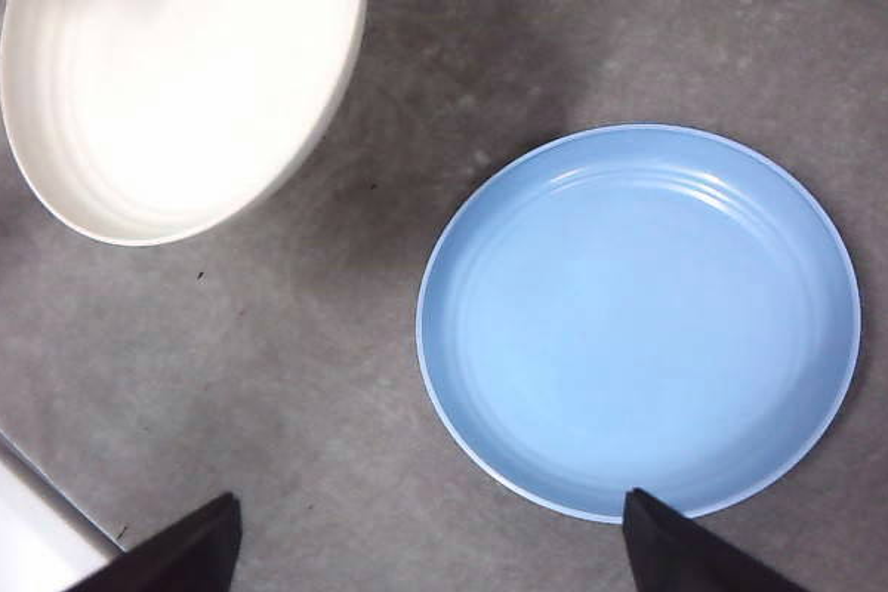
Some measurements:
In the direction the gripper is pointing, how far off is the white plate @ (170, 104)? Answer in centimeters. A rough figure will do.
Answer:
23 cm
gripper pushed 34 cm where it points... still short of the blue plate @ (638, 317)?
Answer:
no
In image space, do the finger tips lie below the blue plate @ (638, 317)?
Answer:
yes
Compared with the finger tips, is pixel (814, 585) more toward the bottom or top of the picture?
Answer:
bottom
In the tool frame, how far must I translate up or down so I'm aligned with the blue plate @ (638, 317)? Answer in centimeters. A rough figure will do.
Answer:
3 cm down
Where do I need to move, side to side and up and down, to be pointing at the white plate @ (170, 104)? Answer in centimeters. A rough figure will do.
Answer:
12 cm to the left / 7 cm up
